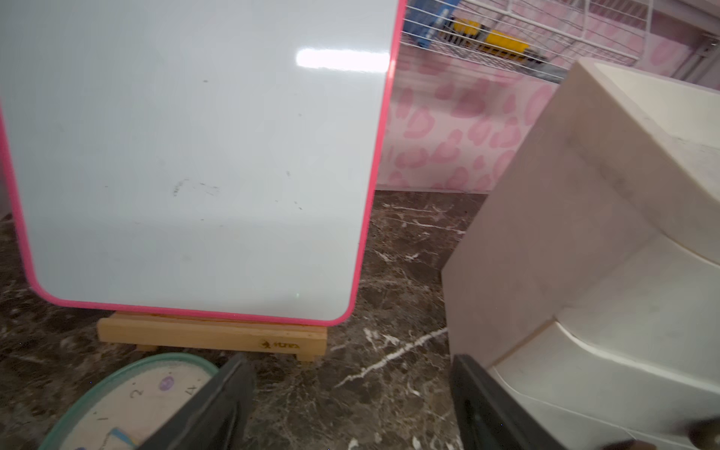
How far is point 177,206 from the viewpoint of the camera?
0.20m

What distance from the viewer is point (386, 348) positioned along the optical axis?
293 mm

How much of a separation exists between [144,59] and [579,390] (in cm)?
38.5

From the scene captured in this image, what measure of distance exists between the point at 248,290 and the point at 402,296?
8.25 inches

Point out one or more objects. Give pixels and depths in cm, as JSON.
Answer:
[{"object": "teal-rimmed clock dial", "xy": [128, 393], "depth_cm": 20.0}]

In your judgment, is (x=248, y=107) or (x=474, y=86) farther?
(x=474, y=86)

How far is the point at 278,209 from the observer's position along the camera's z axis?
202mm

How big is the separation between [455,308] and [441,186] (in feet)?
1.10

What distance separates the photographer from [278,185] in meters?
0.20

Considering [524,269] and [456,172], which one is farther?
[456,172]

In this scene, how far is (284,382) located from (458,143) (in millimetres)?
505

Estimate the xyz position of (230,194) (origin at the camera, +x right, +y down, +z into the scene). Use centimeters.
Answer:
(-9.4, -2.2, 19.5)

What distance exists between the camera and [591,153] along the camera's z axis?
17.1cm

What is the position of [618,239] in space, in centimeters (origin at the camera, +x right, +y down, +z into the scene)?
(15.4, 0.8, 14.6)

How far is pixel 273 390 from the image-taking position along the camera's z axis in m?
0.24

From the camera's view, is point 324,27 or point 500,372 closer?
point 324,27

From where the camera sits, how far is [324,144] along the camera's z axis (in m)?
0.19

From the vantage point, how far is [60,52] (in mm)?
153
